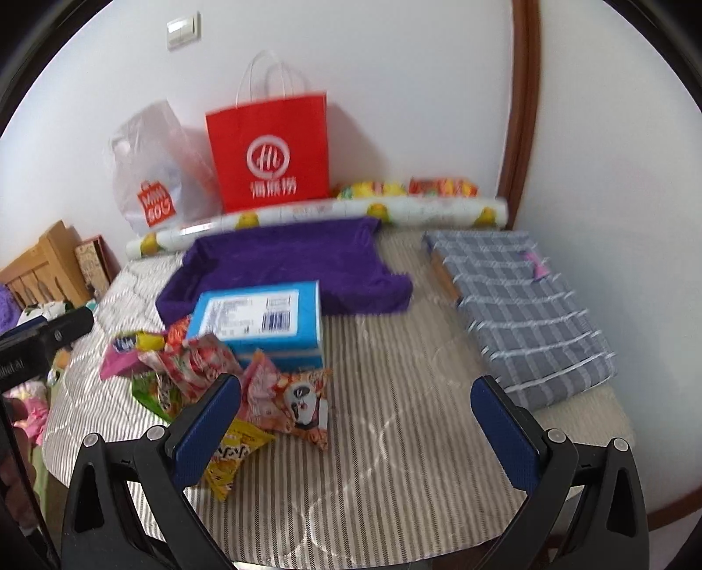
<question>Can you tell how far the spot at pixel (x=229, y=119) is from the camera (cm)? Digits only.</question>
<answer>38</answer>
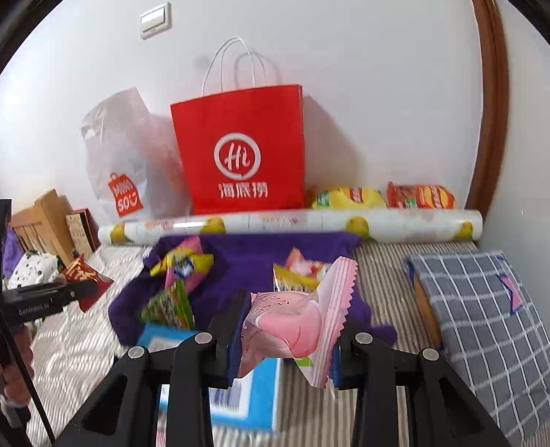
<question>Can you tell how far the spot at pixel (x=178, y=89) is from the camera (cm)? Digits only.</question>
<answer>42</answer>
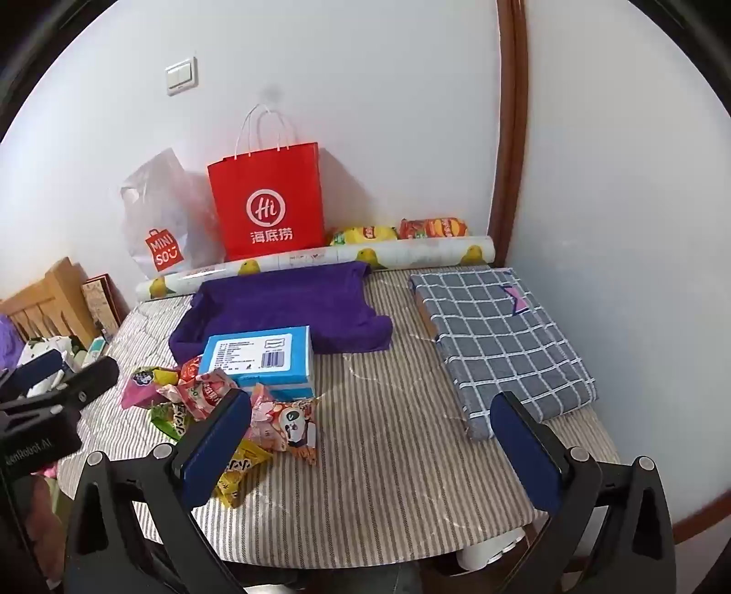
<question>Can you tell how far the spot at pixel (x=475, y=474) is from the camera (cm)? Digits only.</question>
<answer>27</answer>
